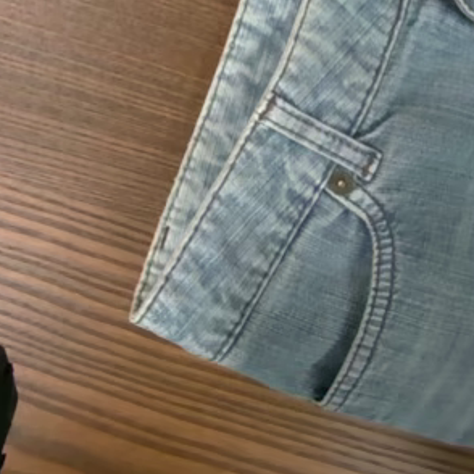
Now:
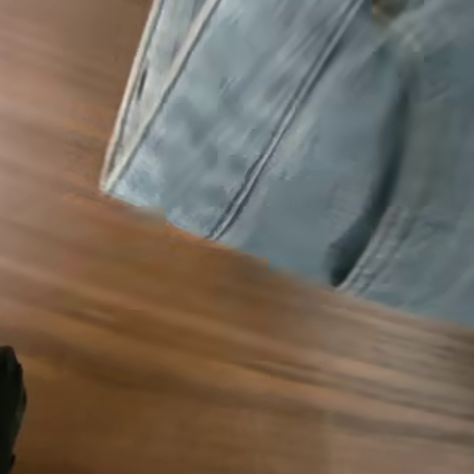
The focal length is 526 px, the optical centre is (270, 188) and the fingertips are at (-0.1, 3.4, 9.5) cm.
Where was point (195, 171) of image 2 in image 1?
[203, 306]
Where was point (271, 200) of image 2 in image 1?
[263, 329]
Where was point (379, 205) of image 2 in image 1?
[351, 331]
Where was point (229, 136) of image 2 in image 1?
[230, 280]
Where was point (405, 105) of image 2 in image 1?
[366, 252]
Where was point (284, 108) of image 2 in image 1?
[272, 258]
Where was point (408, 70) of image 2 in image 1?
[366, 226]
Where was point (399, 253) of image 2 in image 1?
[368, 372]
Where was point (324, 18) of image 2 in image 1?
[301, 192]
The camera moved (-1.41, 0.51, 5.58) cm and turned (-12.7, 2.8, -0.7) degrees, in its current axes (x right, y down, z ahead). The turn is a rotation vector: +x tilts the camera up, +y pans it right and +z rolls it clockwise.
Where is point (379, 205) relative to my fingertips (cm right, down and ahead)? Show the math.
Match in image 1: (351, 331)
Lens distortion: small
Corrected for the turn = (351, 331) rotated by (12.7, -2.8, 0.7) degrees = (321, 211)
Parallax in x = 321 − 379 = -58 px
Pixels from centre = 321 − 270 = 51 px
Depth = (focal length × move right − pixels from centre × move ahead) / parallax = (526 × (-1.41) − 51 × 5.58) / (-58) = (-741.66 − 284.58) / (-58) = -1026.24 / (-58) = 17.7 cm
Right of the camera = (x − centre x) × depth / focal length = (379 − 270) × 17.7 / 526 = 3.7 cm
Down from the camera = (y − centre y) × depth / focal length = (205 − 188) × 17.7 / 526 = 0.6 cm
Offset = (right, down, depth) − fingertips = (3.7, 0.6, 17.7) − (-0.1, 3.4, 9.5) = (3.8, -2.8, 8.2) cm
Would closing now pinch that exact spot? no
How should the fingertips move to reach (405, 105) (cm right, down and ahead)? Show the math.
Match in image 1: (366, 252)
Lens distortion: small
Corrected for the turn = (366, 252) rotated by (12.7, -2.8, 0.7) degrees = (339, 136)
Parallax in x = 339 − 405 = -66 px
Pixels from centre = 339 − 270 = 69 px
Depth = (focal length × move right − pixels from centre × move ahead) / parallax = (526 × (-1.41) − 69 × 5.58) / (-66) = (-741.66 − 385.02) / (-66) = -1126.68 / (-66) = 17.1 cm
Right of the camera = (x − centre x) × depth / focal length = (405 − 270) × 17.1 / 526 = 4.4 cm
Down from the camera = (y − centre y) × depth / focal length = (105 − 188) × 17.1 / 526 = -2.7 cm
Offset = (right, down, depth) − fingertips = (4.4, -2.7, 17.1) − (-0.1, 3.4, 9.5) = (4.5, -6.1, 7.6) cm
Would closing now pinch that exact spot? no
